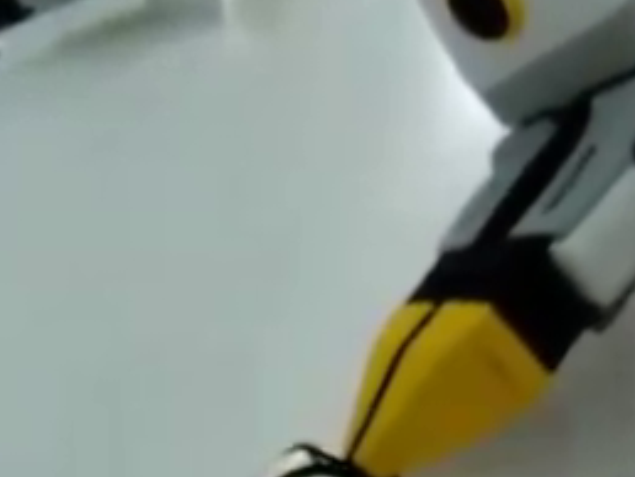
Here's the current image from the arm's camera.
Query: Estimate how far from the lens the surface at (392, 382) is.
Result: 0.114 m.
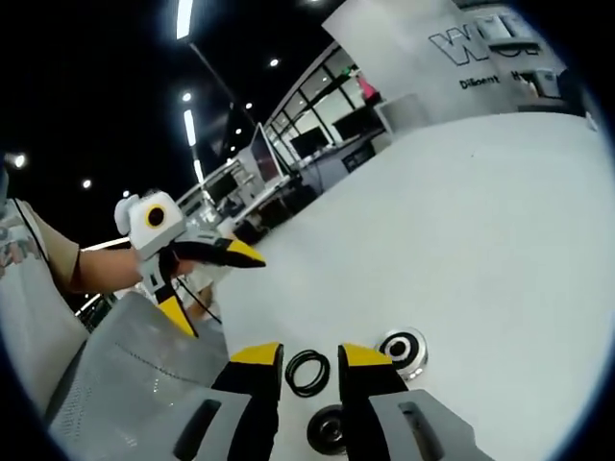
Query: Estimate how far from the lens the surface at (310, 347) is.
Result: 0.196 m.
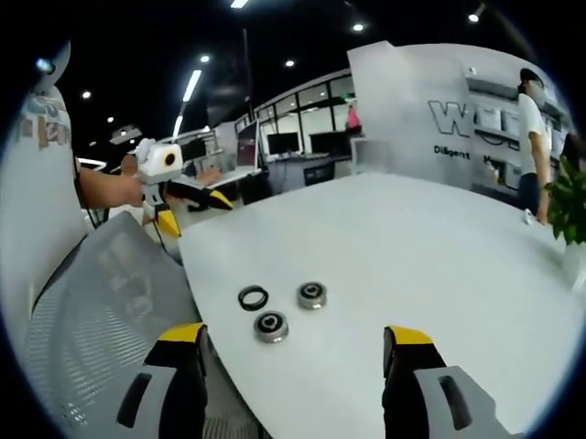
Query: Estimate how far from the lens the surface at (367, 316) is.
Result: 0.226 m.
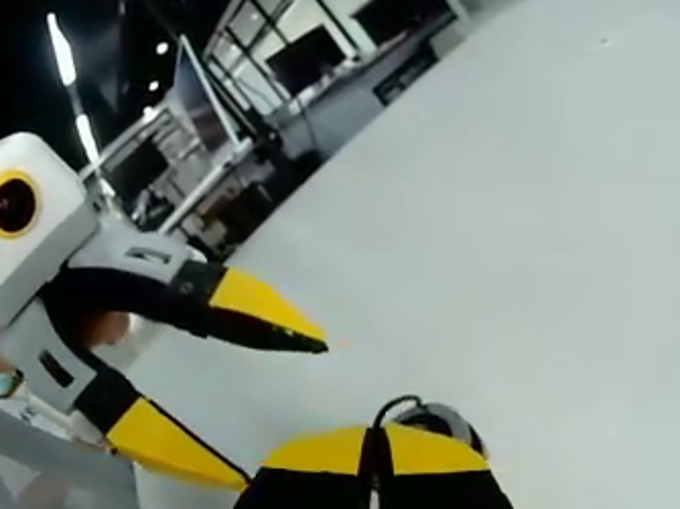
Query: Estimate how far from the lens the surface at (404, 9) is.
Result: 2.716 m.
